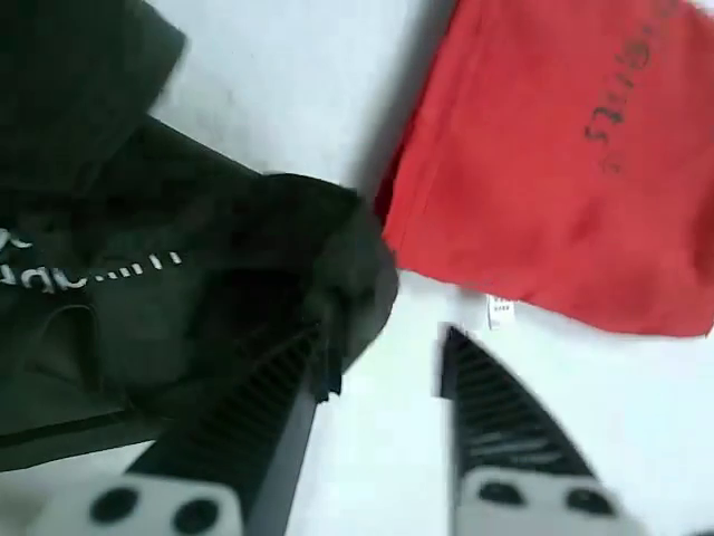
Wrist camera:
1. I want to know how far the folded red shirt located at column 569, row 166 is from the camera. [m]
0.220m.
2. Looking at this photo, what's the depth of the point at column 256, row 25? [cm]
21.4cm.
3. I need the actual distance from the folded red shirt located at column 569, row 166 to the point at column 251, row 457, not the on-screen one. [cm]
18.8cm.
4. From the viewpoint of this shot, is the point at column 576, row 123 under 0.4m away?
Yes.
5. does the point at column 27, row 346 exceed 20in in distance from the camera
No.
